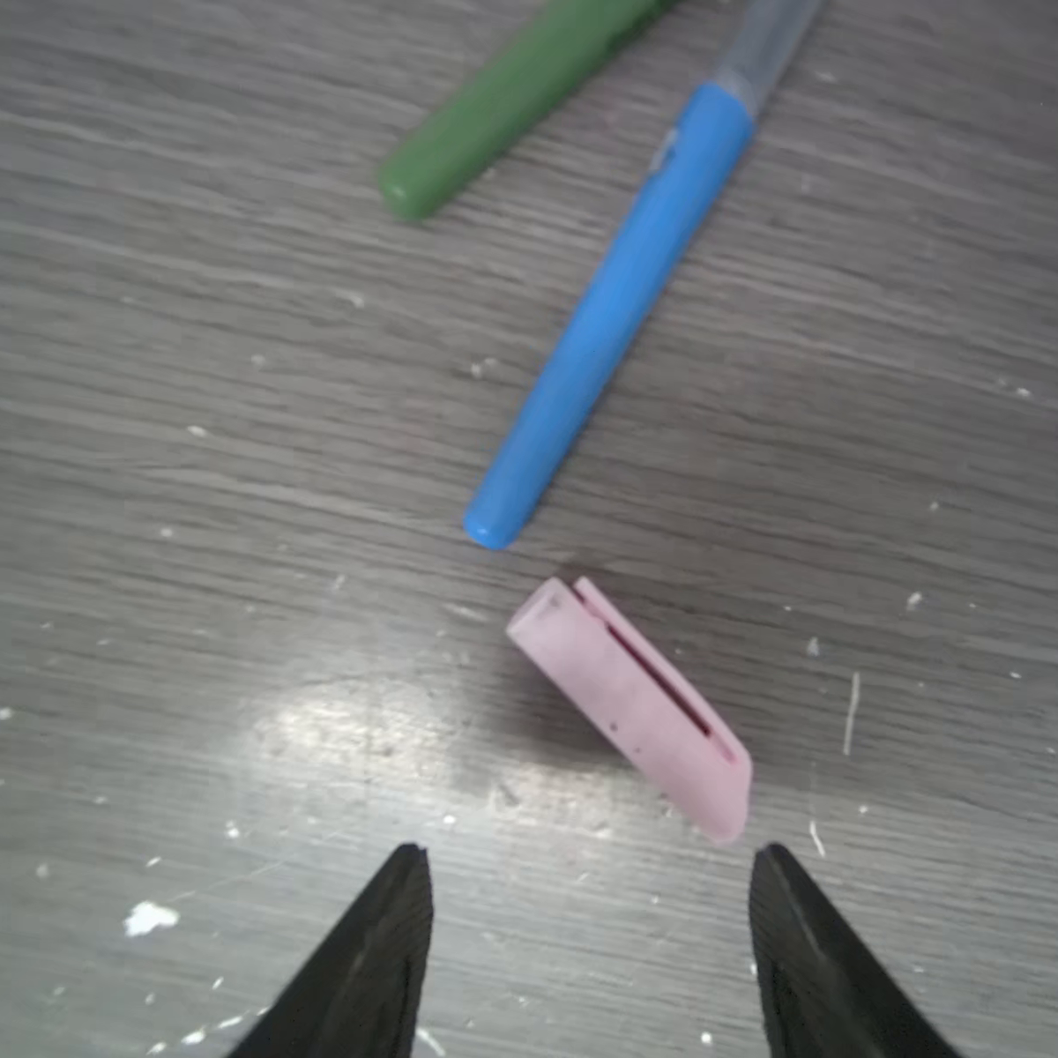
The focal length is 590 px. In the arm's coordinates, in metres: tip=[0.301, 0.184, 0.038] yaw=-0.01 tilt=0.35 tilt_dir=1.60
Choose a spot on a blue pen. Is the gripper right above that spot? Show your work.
Blue pen: at (612, 303)
Going straight down, the gripper lands at: (607, 780)
Offset right in the picture ≈ 0.000 m
Offset up in the picture ≈ 0.086 m
Picture right, in the arm's axes = (cos(yaw), sin(yaw)) = (cos(-0.01), sin(-0.01)) = (1.000, -0.010)
Picture up, in the arm's axes = (-sin(yaw), cos(yaw)) = (0.010, 1.000)
Move = offset right · picture right + offset up · picture up = 0.000 · (1.000, -0.010) + 0.086 · (0.010, 1.000) = (0.001, 0.086) m
New position = tip + move = (0.301, 0.184) + (0.001, 0.086) = (0.302, 0.270) m
Distance to move = √(0.001² + 0.086²) = 0.086 m
Lined up (within 0.02 m)? 0.086 ≥ 0.02, so no
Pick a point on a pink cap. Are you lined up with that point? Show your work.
Pink cap: at (632, 710)
Going straight down, the gripper lands at: (607, 780)
Offset right in the picture ≈ 0.005 m
Offset up in the picture ≈ 0.015 m
Picture right, in the arm's axes = (cos(yaw), sin(yaw)) = (cos(-0.01), sin(-0.01)) = (1.000, -0.010)
Picture up, in the arm's axes = (-sin(yaw), cos(yaw)) = (0.010, 1.000)
Move = offset right · picture right + offset up · picture up = 0.005 · (1.000, -0.010) + 0.015 · (0.010, 1.000) = (0.005, 0.015) m
New position = tip + move = (0.301, 0.184) + (0.005, 0.015) = (0.306, 0.199) m
Distance to move = √(0.005² + 0.015²) = 0.016 m
Lined up (within 0.02 m)? 0.016 < 0.02, so yes
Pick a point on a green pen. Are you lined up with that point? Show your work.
Green pen: at (510, 102)
Going straight down, the gripper lands at: (607, 780)
Offset right in the picture ≈ -0.017 m
Offset up in the picture ≈ 0.118 m
Picture right, in the arm's axes = (cos(yaw), sin(yaw)) = (cos(-0.01), sin(-0.01)) = (1.000, -0.010)
Picture up, in the arm's axes = (-sin(yaw), cos(yaw)) = (0.010, 1.000)
Move = offset right · picture right + offset up · picture up = -0.017 · (1.000, -0.010) + 0.118 · (0.010, 1.000) = (-0.016, 0.118) m
New position = tip + move = (0.301, 0.184) + (-0.016, 0.118) = (0.285, 0.302) m
Distance to move = √((-0.016)² + 0.118²) = 0.119 m
Lined up (within 0.02 m)? 0.119 ≥ 0.02, so no
